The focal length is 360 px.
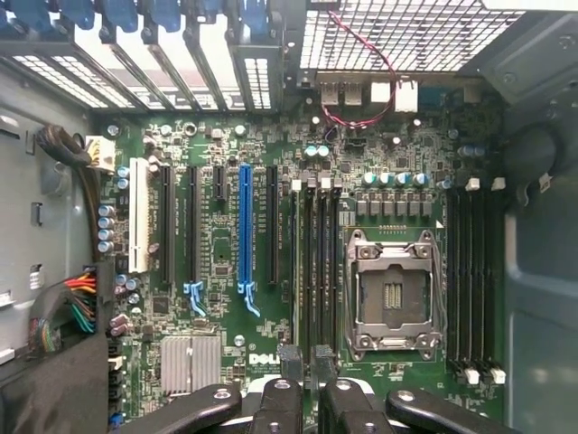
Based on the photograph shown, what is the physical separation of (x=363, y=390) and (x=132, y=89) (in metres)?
0.233

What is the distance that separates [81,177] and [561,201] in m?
0.339

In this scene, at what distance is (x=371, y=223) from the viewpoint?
286mm

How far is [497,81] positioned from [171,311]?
289 mm

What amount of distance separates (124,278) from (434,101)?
283 mm

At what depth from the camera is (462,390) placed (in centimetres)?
28.7

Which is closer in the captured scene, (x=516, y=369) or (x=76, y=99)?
(x=76, y=99)

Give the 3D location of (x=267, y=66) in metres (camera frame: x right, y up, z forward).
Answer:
(-0.011, 0.086, 0.198)

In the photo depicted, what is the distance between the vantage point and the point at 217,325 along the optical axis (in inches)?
11.05

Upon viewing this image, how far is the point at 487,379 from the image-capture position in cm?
27.1

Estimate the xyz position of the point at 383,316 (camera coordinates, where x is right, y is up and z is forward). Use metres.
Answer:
(0.076, -0.076, 0.283)

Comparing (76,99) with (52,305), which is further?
(76,99)

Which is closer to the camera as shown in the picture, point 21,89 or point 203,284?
point 21,89

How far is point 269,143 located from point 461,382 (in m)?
0.238

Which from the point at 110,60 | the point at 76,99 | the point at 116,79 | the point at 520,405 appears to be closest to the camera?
the point at 110,60

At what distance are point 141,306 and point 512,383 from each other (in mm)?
301

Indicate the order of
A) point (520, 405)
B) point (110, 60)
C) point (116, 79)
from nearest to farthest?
point (110, 60) → point (116, 79) → point (520, 405)

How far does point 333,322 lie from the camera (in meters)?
0.282

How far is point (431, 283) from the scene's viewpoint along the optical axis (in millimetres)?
280

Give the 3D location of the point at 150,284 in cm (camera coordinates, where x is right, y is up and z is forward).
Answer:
(-11.0, -5.0, 28.2)

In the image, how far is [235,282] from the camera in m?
0.283

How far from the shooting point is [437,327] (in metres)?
0.284

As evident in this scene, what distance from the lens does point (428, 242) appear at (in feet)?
0.939
